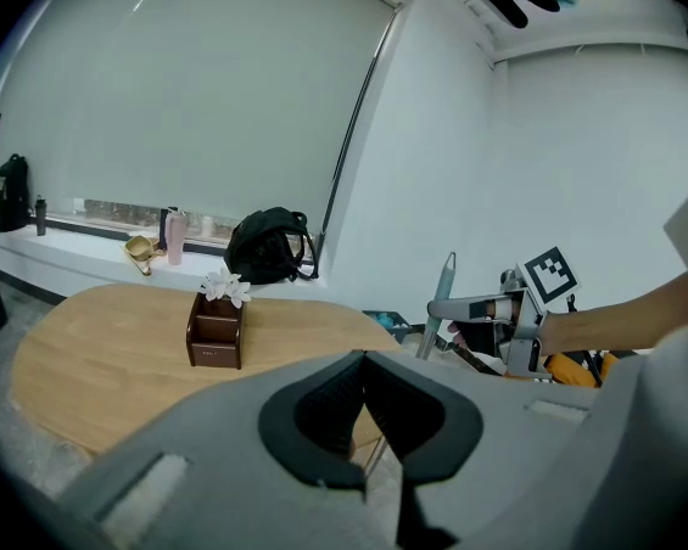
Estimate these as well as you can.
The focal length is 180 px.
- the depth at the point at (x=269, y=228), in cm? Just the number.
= 71.8
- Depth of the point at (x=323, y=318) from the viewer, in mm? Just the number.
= 592
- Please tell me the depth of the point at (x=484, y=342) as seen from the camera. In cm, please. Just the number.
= 22.3
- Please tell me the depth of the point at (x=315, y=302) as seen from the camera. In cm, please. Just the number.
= 68.1
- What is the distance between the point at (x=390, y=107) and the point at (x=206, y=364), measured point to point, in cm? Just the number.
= 124.0
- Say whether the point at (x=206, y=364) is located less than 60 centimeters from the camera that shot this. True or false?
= True
